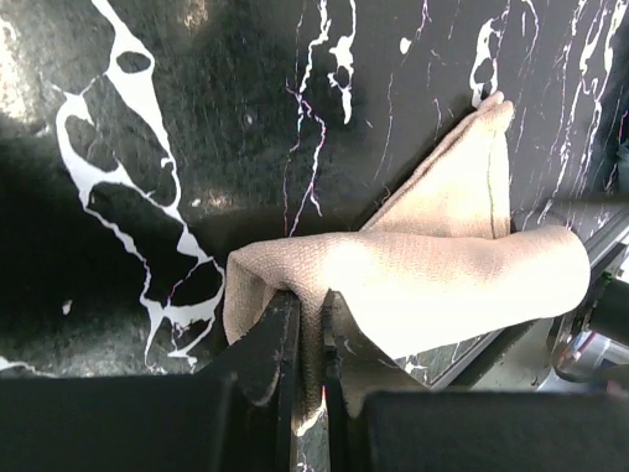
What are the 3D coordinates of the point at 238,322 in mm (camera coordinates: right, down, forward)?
(-23, 26, 145)

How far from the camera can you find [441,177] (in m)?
0.210

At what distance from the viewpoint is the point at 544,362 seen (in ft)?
1.575

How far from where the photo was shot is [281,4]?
12.4cm

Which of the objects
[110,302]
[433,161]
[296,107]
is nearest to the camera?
[110,302]

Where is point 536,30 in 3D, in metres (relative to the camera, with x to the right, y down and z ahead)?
(0.108, -0.100, 0.231)

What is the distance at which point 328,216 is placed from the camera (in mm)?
168

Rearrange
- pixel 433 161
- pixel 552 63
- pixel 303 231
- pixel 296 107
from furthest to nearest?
pixel 552 63 → pixel 433 161 → pixel 303 231 → pixel 296 107

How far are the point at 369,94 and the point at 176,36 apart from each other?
7.2 cm

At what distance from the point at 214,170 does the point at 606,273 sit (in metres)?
0.524

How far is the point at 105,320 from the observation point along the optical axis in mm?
120

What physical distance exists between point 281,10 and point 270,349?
8.6 centimetres

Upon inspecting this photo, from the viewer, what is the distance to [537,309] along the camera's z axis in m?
0.238

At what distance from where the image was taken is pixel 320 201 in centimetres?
16.2

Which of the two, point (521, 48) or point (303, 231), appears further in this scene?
point (521, 48)

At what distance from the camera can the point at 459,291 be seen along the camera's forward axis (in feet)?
0.622

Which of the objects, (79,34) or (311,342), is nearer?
(79,34)

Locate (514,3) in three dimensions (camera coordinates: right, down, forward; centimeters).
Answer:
(8.7, -10.1, 20.7)

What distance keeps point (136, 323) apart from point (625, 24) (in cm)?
36.4

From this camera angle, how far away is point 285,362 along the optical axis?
9.4 centimetres

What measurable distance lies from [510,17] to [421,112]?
0.070 metres

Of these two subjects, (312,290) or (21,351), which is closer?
(21,351)

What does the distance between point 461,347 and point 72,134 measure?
271 mm
